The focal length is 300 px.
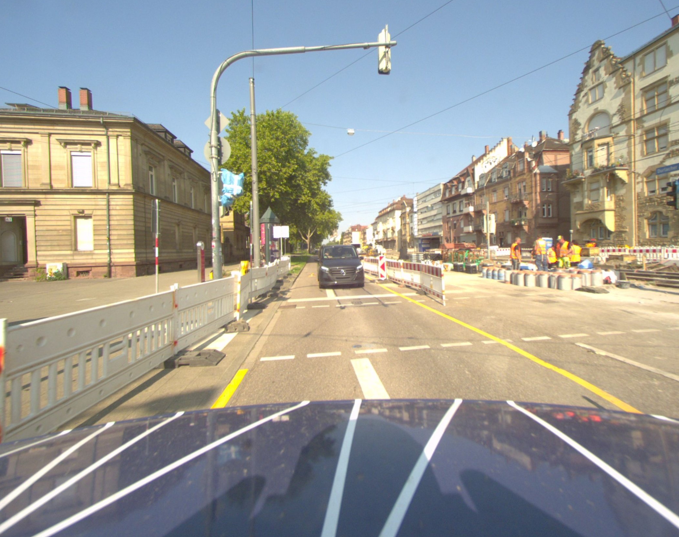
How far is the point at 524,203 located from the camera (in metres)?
38.3

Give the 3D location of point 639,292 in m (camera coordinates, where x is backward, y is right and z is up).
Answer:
(-8.87, 9.63, -0.78)

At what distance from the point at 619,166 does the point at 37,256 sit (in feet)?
148

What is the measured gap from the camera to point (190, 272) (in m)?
23.1

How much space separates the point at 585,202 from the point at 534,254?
84.3ft

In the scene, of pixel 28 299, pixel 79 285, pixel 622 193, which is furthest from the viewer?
pixel 622 193

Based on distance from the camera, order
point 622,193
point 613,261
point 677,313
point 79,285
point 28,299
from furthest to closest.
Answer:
point 622,193 > point 613,261 > point 79,285 > point 28,299 > point 677,313

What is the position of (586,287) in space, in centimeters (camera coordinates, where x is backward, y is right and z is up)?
(-918, 812, -61)

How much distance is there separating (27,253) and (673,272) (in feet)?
123

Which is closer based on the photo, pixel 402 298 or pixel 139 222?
pixel 402 298

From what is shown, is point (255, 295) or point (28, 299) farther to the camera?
point (28, 299)

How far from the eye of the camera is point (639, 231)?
2485 cm

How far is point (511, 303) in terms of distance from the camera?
27.6 ft

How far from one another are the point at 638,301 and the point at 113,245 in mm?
25003

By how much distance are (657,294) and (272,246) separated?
2248 centimetres

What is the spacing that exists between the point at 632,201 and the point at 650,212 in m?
1.73

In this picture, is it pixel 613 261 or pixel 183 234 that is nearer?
pixel 613 261

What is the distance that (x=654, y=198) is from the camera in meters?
23.4

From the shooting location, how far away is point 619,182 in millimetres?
25926

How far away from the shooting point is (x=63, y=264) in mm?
18685

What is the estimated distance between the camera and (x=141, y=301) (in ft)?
35.1

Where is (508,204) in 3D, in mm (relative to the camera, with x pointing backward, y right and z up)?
(-43085, 25971, 9733)

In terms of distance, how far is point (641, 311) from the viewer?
686 cm
